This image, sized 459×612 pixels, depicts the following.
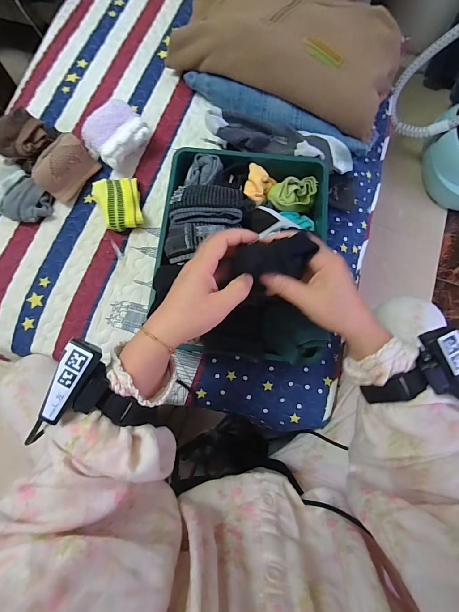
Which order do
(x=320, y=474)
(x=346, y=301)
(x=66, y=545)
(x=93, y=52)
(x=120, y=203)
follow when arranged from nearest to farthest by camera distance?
1. (x=66, y=545)
2. (x=346, y=301)
3. (x=320, y=474)
4. (x=120, y=203)
5. (x=93, y=52)

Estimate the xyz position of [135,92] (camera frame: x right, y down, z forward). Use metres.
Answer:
(-0.183, -0.415, 0.609)

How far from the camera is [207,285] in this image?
0.30 meters

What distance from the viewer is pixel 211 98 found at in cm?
58.4

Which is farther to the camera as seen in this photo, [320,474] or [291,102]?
[291,102]

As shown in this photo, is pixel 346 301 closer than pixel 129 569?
No

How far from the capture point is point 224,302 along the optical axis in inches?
11.87

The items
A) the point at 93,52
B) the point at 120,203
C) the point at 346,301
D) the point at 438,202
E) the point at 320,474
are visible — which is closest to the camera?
the point at 346,301

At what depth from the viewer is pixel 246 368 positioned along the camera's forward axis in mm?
481

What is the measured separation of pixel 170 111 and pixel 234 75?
0.13m

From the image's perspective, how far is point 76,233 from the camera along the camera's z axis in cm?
53.0

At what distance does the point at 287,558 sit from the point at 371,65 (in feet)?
2.32

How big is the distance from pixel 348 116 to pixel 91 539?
67.5 centimetres

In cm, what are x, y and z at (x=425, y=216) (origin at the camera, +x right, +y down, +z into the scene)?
(74.8, -34.1, 119.8)

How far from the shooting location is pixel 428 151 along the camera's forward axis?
1.04 meters

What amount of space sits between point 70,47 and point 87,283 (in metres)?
0.52

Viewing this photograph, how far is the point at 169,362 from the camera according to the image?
334mm

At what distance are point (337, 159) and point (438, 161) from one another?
2.360ft

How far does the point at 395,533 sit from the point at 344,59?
666 mm

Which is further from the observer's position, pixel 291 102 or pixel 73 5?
pixel 73 5

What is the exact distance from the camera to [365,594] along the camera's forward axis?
0.23m

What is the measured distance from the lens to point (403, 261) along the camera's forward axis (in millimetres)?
1294

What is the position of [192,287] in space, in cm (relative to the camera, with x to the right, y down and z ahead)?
(-3.4, -1.7, 28.9)
